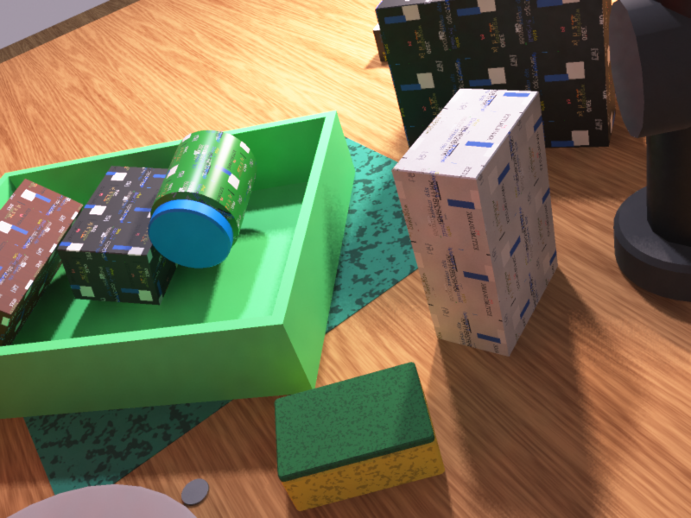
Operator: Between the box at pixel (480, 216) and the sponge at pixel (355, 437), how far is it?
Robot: 15.8 cm.
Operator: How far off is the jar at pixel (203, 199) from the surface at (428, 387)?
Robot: 25.1 cm.
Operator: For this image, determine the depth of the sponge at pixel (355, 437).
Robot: 44.6 cm.
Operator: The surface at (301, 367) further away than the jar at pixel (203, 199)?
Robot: Nope.
